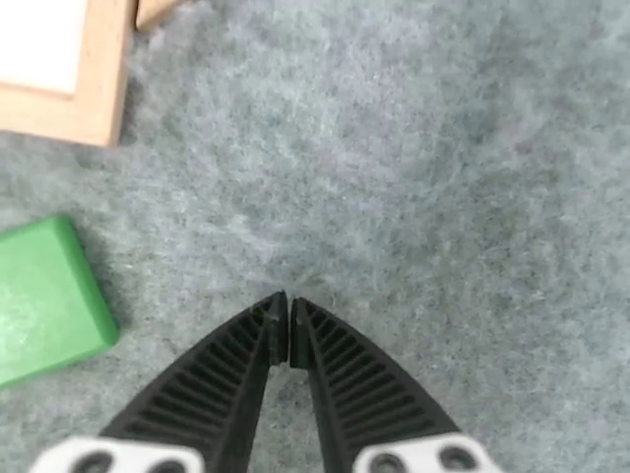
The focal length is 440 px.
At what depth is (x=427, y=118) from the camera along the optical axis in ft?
0.416

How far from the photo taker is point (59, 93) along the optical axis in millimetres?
108

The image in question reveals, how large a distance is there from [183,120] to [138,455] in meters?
0.080

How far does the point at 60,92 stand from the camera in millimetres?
109

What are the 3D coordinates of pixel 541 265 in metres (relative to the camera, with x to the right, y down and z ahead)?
(0.066, 0.009, 0.136)

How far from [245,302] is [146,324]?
0.088ft

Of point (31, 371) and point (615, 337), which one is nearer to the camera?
point (31, 371)

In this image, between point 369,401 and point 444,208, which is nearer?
point 369,401

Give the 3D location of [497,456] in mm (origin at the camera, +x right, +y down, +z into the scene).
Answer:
(54, 69, 140)

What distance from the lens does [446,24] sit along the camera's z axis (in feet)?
0.413

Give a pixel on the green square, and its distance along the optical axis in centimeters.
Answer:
(44, 297), 10.7 centimeters

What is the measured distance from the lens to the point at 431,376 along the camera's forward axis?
0.134 metres

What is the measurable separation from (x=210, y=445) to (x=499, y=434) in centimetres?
10.0

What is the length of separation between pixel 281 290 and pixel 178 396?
0.043 meters

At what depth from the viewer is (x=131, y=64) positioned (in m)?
0.113

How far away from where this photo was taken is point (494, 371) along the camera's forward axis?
0.137 m

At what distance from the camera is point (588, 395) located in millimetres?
143

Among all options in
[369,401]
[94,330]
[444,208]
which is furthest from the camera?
[444,208]
